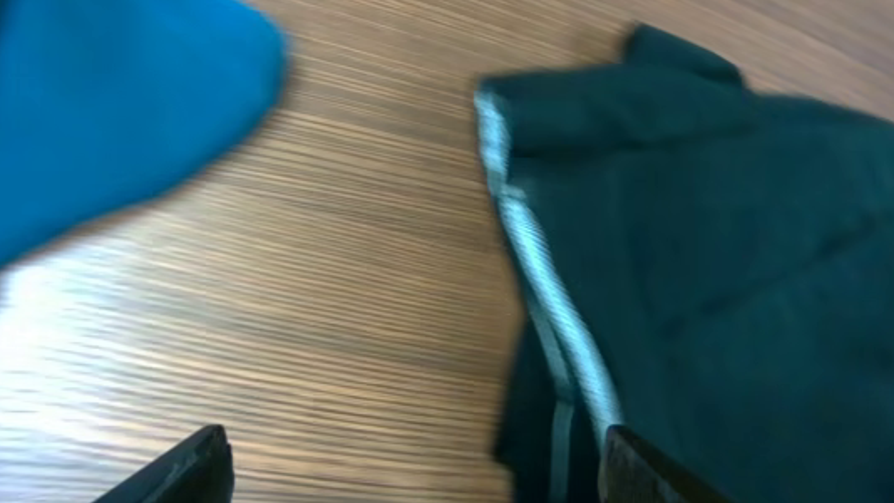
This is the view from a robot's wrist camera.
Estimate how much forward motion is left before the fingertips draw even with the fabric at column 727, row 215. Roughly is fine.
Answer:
Close to 17 centimeters.
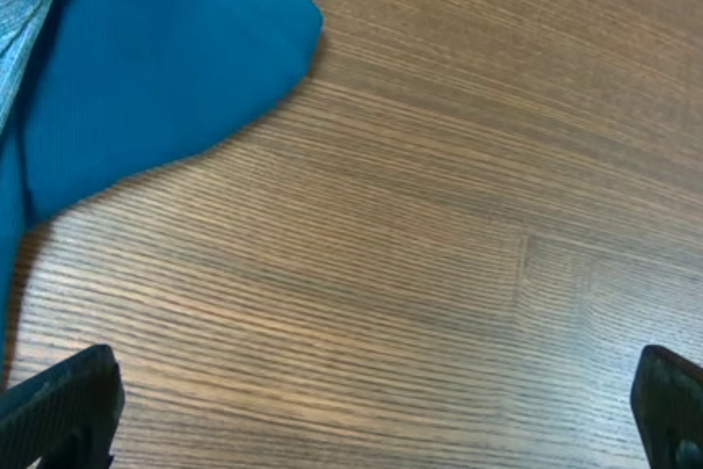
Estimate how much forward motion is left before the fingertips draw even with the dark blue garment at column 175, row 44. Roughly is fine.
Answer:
Close to 13 centimeters.
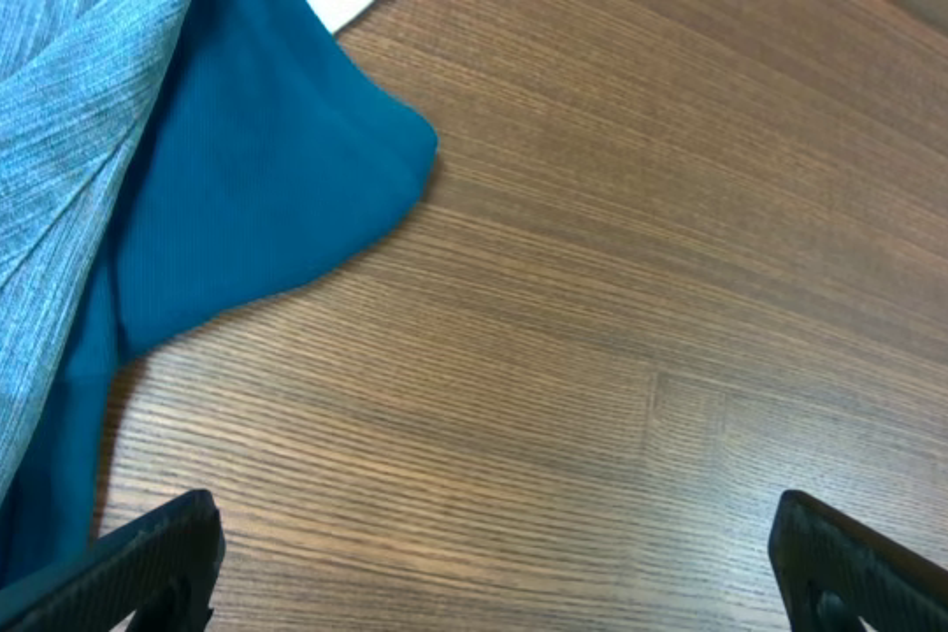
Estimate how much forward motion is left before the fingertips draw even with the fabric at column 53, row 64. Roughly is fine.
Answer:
Close to 10 centimeters.
